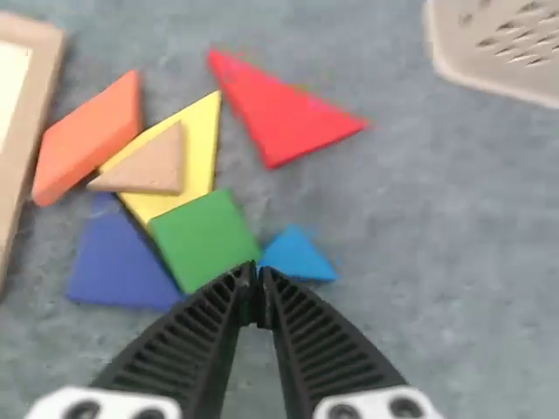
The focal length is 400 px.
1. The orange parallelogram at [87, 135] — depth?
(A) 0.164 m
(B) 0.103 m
A
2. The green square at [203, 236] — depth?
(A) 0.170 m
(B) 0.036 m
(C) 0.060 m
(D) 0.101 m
A
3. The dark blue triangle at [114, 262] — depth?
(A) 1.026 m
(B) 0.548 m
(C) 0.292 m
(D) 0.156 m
D
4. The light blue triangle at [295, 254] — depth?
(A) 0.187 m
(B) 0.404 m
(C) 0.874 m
A
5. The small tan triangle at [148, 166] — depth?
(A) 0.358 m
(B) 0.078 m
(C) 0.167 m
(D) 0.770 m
C
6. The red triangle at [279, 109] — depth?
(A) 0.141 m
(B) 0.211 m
B
